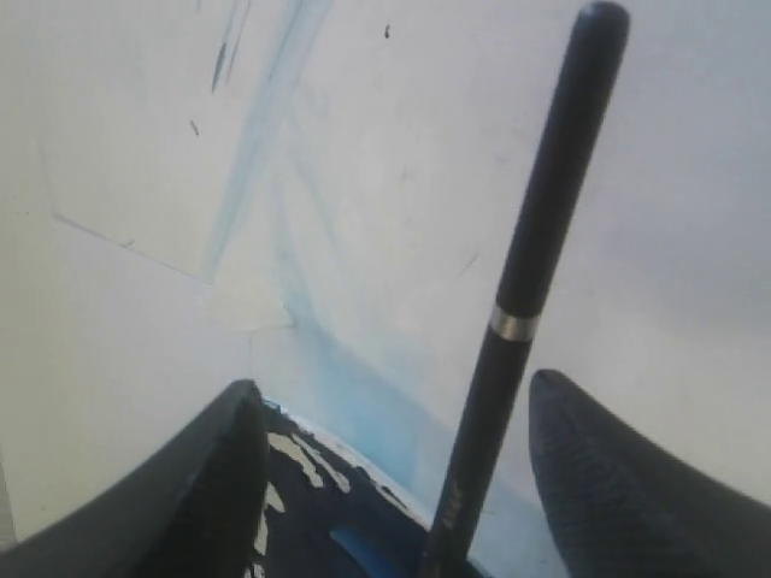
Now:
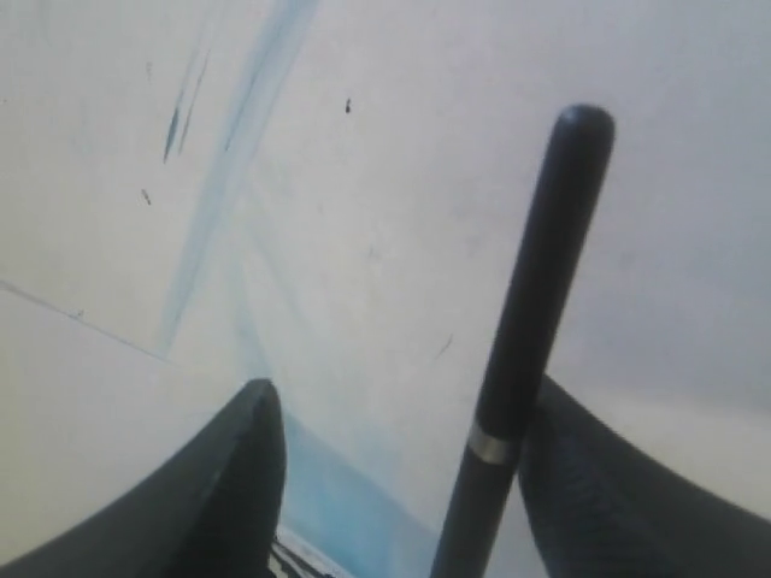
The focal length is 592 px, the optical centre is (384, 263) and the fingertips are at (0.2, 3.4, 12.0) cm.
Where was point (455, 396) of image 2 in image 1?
[478, 307]
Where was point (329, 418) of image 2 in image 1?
[360, 333]
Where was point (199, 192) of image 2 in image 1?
[244, 120]
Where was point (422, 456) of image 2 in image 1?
[443, 364]
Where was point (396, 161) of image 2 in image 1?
[431, 84]
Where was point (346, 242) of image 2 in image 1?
[381, 164]
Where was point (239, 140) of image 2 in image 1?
[282, 69]
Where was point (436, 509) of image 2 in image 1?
[455, 409]
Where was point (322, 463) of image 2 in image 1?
[353, 373]
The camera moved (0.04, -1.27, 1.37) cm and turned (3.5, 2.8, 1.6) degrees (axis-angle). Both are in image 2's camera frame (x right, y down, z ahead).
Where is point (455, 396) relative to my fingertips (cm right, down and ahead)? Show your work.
In image 1: (478, 307)
Lens distortion: small
Without the rotation = (478, 307) rotated by (-3.5, -2.8, -1.6) degrees = (451, 341)
Parallax in y = 341 − 396 = -55 px
Pixels from centre = 341 − 263 = 78 px
Depth = (focal length × move down − pixels from centre × move ahead) ÷ parallax = (592 × (-1.27) − 78 × 1.37) ÷ (-55) = (-751.84 − 106.86) ÷ (-55) = -858.7 ÷ (-55) = 15.6 cm
Right of the camera = (x − centre x) × depth ÷ focal length = (455 − 384) × 15.6 ÷ 592 = 1.9 cm
Down from the camera = (y − centre y) × depth ÷ focal length = (396 − 263) × 15.6 ÷ 592 = 3.5 cm
Offset = (right, down, depth) − fingertips = (1.9, 3.5, 15.6) − (0.2, 3.4, 12.0) = (1.7, 0.1, 3.6) cm
If I closed now, would that point be between the fingertips? no
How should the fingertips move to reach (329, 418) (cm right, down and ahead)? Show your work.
In image 1: (360, 333)
Lens distortion: small
Without the rotation = (360, 333) rotated by (-3.5, -2.8, -1.6) degrees = (333, 371)
Parallax in y = 371 − 418 = -47 px
Pixels from centre = 371 − 263 = 108 px
Depth = (focal length × move down − pixels from centre × move ahead) ÷ parallax = (592 × (-1.27) − 108 × 1.37) ÷ (-47) = (-751.84 − 147.96) ÷ (-47) = -899.8 ÷ (-47) = 19.1 cm
Right of the camera = (x − centre x) × depth ÷ focal length = (329 − 384) × 19.1 ÷ 592 = -1.8 cm
Down from the camera = (y − centre y) × depth ÷ focal length = (418 − 263) × 19.1 ÷ 592 = 5.0 cm
Offset = (right, down, depth) − fingertips = (-1.8, 5.0, 19.1) − (0.2, 3.4, 12.0) = (-2.0, 1.6, 7.1) cm
If I closed now, would that point be between the fingertips? no
